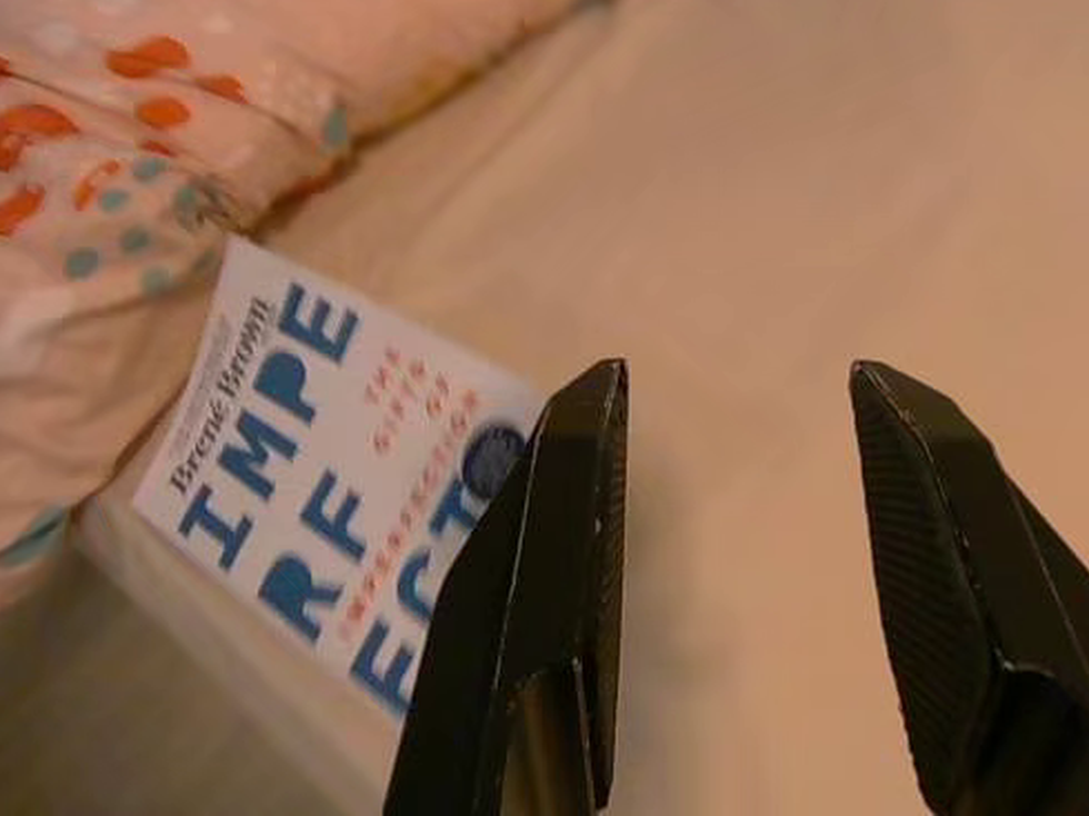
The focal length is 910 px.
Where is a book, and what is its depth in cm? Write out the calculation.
Position in the image: (338, 448)
Edge pixels: (256, 611), (391, 313)
Size in pixels = √((391 - 256)² + (611 - 313)²) = 327 px
Physical size ≈ 14.6 cm
Distance = focal length · physical size / size in pixels = 910 · 14.6 / 327 = 40.6 cm
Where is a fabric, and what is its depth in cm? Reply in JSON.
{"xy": [856, 165], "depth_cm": 55.0}
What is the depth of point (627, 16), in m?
0.67
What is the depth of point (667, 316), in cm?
49.1
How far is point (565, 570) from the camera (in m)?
0.08
